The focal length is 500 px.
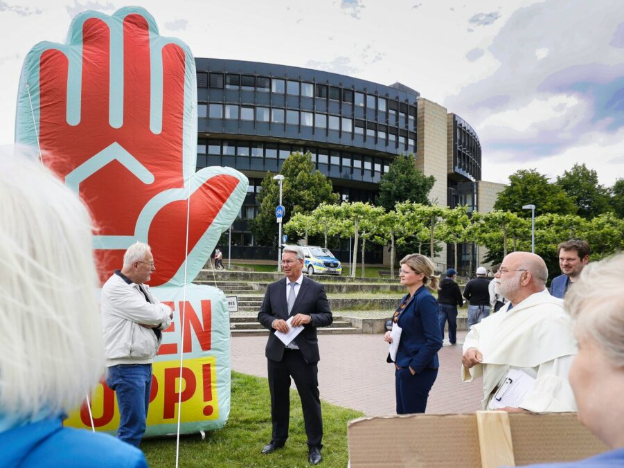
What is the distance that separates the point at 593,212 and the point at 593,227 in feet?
70.1

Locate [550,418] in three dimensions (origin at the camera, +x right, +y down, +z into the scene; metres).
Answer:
(0.66, 0.51, 1.41)

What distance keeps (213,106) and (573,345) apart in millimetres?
43377

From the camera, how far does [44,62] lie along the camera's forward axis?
4933 mm

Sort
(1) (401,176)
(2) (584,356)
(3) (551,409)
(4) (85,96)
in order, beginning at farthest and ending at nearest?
(1) (401,176), (4) (85,96), (3) (551,409), (2) (584,356)

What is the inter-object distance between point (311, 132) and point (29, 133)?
136ft

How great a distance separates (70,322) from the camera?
2.86 feet

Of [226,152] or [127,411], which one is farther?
[226,152]

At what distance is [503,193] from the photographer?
48800 millimetres

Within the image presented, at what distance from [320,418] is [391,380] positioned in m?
4.04

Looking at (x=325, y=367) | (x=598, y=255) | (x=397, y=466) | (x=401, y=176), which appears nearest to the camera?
(x=397, y=466)

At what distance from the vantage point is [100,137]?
16.3ft

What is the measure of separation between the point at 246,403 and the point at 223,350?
6.04 ft

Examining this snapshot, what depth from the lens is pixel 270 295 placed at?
16.8 ft

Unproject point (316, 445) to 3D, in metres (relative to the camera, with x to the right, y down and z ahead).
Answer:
(0.04, 2.01, 4.76)

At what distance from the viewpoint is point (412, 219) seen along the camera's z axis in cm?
3215

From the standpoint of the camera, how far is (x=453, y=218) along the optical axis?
108 ft

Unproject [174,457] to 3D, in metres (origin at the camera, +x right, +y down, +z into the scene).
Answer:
(-1.26, 2.06, 4.58)

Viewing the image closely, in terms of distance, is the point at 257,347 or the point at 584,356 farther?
the point at 257,347

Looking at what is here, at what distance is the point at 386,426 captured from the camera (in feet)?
4.56

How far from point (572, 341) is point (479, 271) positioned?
412 inches

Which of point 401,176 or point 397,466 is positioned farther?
point 401,176

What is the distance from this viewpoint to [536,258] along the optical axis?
3.08m
